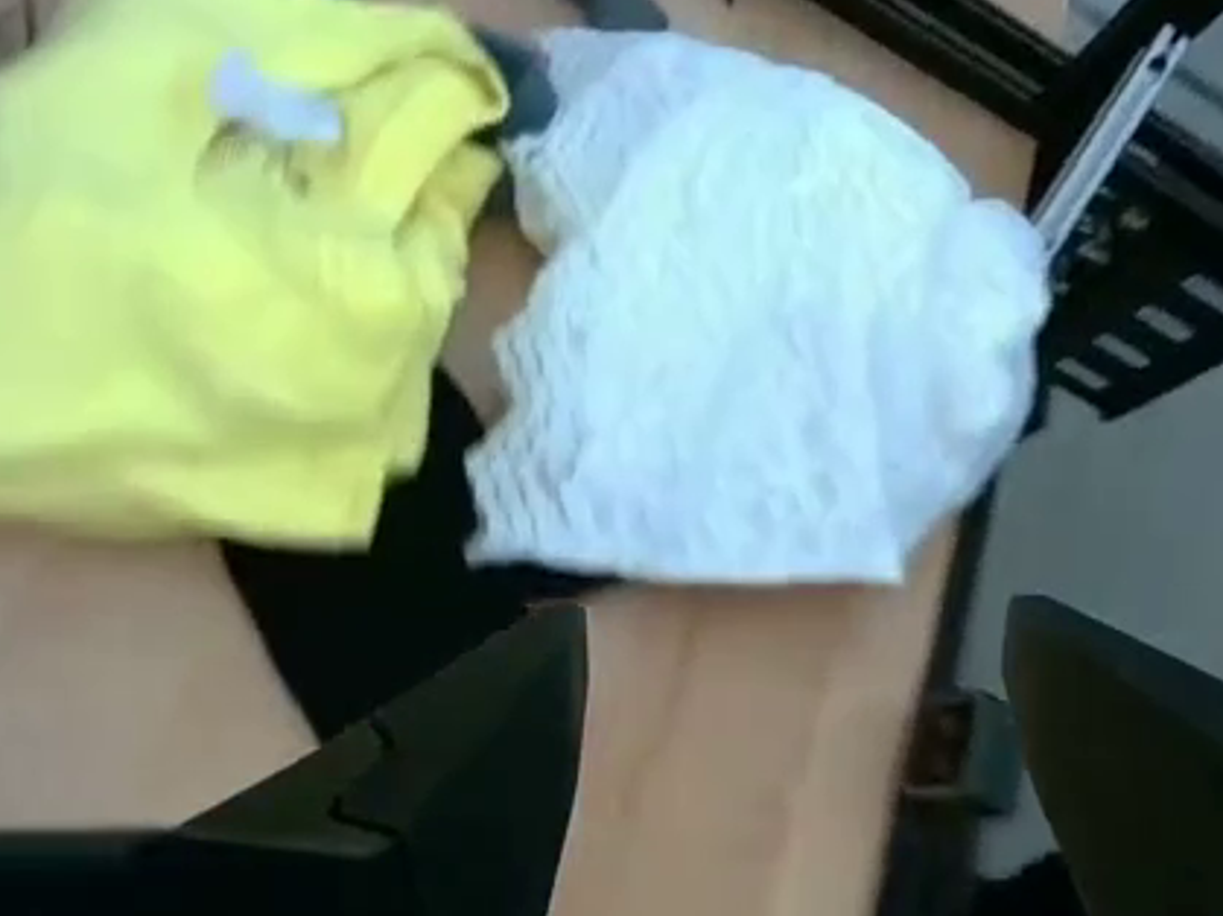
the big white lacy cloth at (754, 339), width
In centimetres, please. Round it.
That'd be about 24 centimetres.

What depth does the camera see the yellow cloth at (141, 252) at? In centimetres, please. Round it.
Depth: 30 centimetres.

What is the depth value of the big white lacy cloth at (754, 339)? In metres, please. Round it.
0.40 metres, roughly.

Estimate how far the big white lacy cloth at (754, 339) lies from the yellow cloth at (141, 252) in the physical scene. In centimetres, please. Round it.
Estimated: 22 centimetres.

